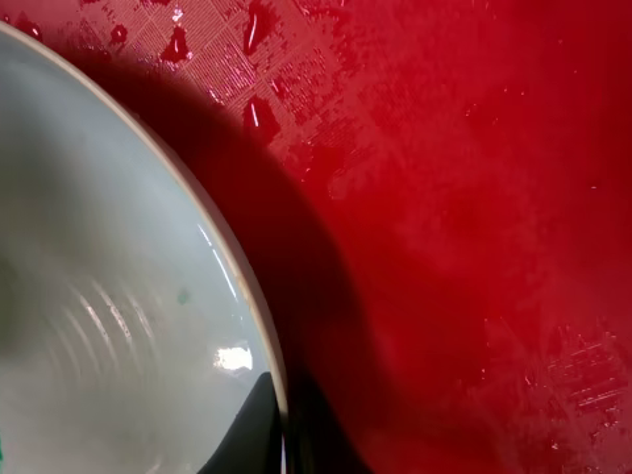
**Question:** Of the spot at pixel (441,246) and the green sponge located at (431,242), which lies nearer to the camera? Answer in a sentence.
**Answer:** I don't see a green sponge.

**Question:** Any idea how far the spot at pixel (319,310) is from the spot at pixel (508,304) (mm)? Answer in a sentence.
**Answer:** Taking depth into account, the spot at pixel (319,310) and the spot at pixel (508,304) are 37mm apart.

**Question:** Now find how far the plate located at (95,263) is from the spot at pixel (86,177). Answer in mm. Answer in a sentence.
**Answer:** The actual distance between the spot at pixel (86,177) and the plate located at (95,263) is close to 22mm.

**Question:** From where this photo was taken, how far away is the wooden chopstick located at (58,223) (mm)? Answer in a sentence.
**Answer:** I don't see the wooden chopstick anywhere in the frame.

